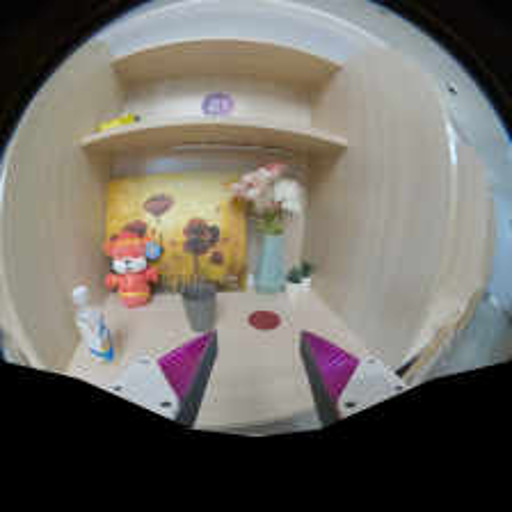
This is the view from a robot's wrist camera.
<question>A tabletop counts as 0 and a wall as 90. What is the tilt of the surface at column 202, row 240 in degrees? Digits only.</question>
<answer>77</answer>
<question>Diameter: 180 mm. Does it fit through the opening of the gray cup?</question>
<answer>Nope</answer>
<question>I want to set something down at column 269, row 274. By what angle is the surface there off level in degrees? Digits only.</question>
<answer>88</answer>
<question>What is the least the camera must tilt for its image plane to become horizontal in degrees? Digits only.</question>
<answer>71</answer>
